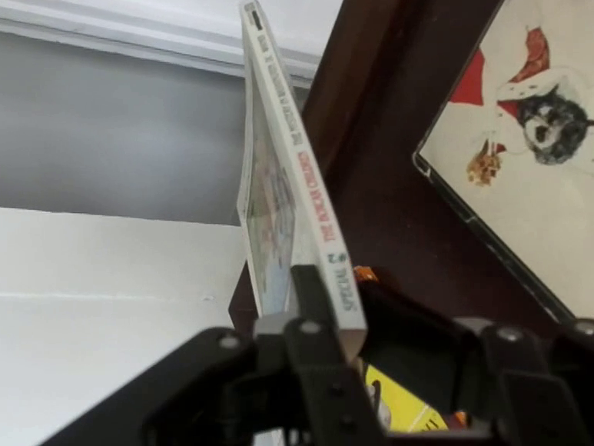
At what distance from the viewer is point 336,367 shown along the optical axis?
0.105 m

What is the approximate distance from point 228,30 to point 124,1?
251 mm

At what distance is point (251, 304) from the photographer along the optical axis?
1.557ft

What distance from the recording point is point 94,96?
1366mm

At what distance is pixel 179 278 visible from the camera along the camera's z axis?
55.5 centimetres

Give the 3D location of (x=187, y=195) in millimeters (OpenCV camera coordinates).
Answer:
(-329, -82, 1673)

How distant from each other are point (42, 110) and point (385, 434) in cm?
142.8

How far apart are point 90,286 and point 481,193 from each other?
35.8cm

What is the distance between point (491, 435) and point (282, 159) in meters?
0.117

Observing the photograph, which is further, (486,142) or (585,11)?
(486,142)

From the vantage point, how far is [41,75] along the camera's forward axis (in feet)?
4.195

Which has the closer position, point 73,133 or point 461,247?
point 461,247

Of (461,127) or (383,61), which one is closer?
(461,127)

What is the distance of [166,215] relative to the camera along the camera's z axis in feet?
5.530

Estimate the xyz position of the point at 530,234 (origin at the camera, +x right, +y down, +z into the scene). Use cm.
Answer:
(10.0, 0.5, 25.8)

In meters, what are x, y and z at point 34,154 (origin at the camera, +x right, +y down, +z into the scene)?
(-0.676, -0.176, 1.392)

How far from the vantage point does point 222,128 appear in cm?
157.6

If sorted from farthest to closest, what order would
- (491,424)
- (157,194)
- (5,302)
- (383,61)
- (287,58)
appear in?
(157,194) → (287,58) → (5,302) → (383,61) → (491,424)

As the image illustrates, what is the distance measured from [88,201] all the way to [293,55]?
688 mm

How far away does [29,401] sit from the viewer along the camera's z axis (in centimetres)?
38.1

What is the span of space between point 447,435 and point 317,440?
0.087 feet

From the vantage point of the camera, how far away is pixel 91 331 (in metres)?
0.457

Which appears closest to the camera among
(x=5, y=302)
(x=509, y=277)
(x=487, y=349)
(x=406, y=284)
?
(x=487, y=349)
